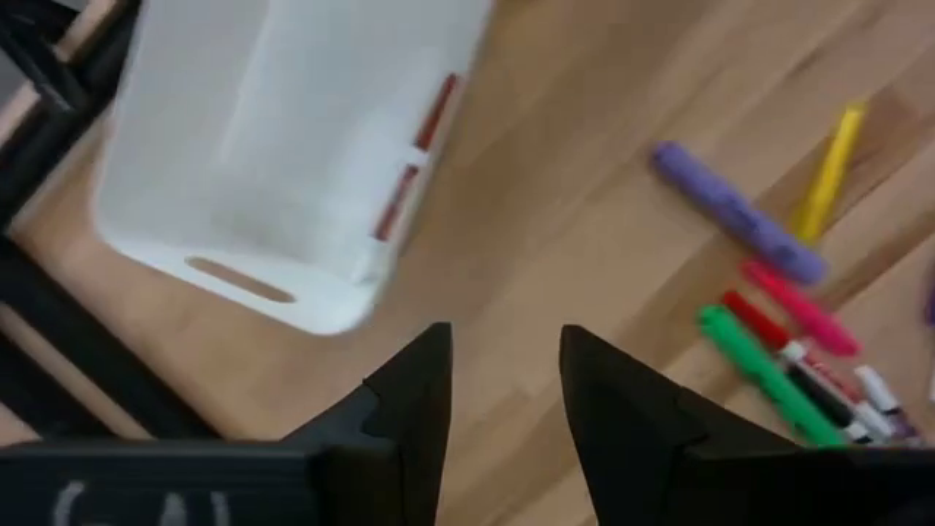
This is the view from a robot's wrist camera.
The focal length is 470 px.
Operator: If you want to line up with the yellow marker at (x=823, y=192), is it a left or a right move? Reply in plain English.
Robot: The yellow marker at (x=823, y=192)? right.
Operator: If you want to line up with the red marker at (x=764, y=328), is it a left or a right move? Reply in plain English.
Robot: The red marker at (x=764, y=328)? right.
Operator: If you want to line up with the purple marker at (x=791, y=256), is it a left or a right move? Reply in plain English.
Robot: The purple marker at (x=791, y=256)? right.
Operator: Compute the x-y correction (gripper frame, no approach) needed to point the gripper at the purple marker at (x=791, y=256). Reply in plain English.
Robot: Move the gripper 17.5 cm right and 3.1 cm down.
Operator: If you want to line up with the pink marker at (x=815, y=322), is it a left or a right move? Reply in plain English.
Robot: The pink marker at (x=815, y=322)? right.
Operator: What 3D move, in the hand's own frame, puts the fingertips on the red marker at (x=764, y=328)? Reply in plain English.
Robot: In the end effector's own frame, reaching the red marker at (x=764, y=328) takes a move of 17.0 cm right, 7.8 cm down and 16.2 cm forward.
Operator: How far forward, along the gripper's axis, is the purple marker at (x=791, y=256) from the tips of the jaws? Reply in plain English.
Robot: 16.2 cm or so.
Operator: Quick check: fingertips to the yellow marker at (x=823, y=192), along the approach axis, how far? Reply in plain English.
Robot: 17.6 cm forward.
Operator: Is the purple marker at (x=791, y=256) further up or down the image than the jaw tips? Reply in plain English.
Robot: The purple marker at (x=791, y=256) is further up in the image.
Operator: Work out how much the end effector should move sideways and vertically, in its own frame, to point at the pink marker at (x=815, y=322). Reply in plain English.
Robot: To line the gripper up with the pink marker at (x=815, y=322) in its own frame, it should move 19.9 cm right and 7.3 cm down.
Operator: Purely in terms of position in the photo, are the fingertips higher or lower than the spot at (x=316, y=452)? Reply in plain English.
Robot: In the photo, the fingertips appear higher than the spot at (x=316, y=452).
